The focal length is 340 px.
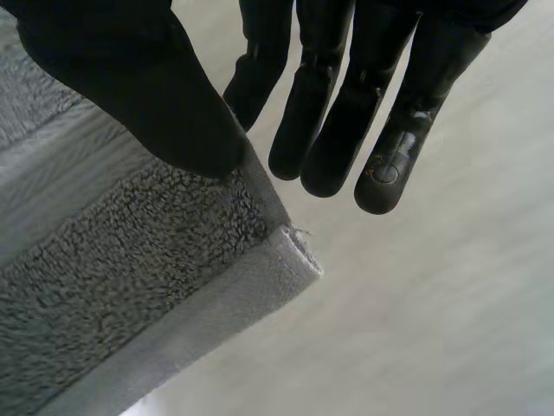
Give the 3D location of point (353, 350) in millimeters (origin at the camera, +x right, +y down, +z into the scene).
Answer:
(125, 228, 534)

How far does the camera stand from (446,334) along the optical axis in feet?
1.67

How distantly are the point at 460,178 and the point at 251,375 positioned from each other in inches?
17.91

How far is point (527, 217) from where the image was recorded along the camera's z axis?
493mm

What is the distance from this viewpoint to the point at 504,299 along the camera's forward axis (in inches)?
19.59

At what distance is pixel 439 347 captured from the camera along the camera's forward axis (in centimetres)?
51.2

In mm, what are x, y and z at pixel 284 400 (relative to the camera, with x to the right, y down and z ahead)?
(17, 319, 552)

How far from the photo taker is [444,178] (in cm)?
51.3

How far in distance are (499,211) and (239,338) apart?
0.45m

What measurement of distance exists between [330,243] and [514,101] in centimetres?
34.2

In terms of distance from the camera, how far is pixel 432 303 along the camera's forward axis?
51.4 cm

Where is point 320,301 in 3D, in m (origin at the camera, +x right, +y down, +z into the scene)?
(0.075, 0.153, 0.544)

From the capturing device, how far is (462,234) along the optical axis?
19.99 inches

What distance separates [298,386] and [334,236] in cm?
25.0

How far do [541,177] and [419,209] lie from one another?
0.17 meters

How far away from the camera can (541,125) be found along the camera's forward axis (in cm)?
49.0

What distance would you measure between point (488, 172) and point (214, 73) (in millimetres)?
462

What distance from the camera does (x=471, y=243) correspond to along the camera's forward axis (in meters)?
0.51
